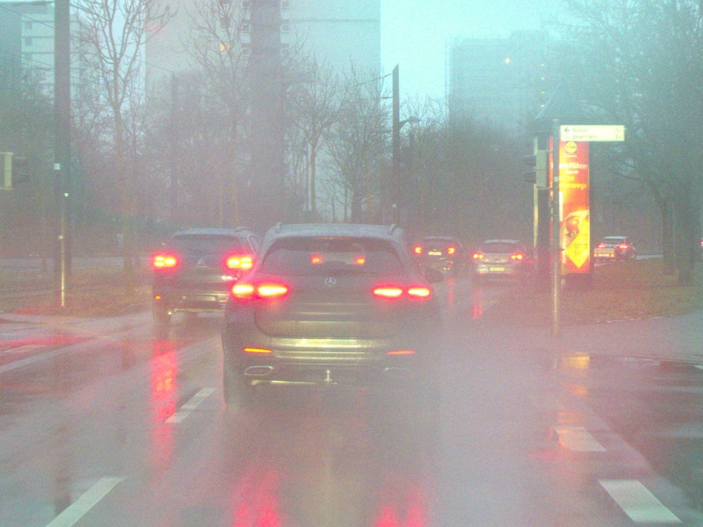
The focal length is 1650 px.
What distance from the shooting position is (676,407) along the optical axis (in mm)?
25801

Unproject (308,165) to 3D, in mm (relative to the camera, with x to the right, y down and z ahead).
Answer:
(-339, -769, 12966)

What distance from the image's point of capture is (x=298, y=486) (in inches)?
511

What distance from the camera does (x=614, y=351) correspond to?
1027 inches

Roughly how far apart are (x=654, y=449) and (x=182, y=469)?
47.1ft

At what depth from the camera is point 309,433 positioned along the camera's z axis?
42.6 ft

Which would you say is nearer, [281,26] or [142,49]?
[142,49]

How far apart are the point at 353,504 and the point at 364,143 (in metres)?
2.83

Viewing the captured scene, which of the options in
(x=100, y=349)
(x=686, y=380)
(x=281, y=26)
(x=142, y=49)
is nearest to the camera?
(x=100, y=349)

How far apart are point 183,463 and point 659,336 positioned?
14.5 metres

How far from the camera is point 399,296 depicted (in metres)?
13.1

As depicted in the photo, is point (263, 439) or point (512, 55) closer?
point (263, 439)

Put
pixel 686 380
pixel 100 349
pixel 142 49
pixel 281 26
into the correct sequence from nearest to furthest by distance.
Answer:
pixel 100 349, pixel 686 380, pixel 142 49, pixel 281 26

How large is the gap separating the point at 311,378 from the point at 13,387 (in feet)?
51.4

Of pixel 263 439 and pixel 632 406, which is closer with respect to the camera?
pixel 263 439

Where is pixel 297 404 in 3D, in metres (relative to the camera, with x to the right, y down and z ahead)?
(-0.43, 1.11, 13.01)

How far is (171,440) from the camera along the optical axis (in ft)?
42.5

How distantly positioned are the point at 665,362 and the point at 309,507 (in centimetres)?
1398

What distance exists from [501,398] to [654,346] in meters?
13.4

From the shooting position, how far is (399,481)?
42.7 feet

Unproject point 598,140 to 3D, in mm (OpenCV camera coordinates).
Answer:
(3914, -1932, 26023)

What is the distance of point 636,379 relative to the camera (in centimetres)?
2602

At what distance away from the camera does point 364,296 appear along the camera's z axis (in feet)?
42.8
